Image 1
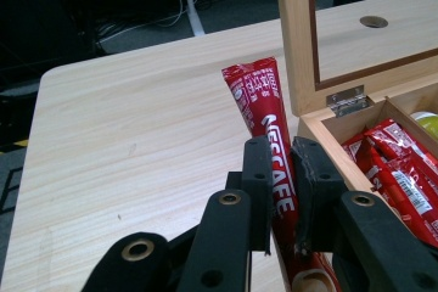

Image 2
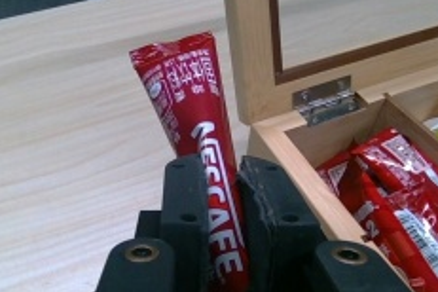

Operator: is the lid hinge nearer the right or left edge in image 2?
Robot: right
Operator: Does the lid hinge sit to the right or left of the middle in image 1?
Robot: right
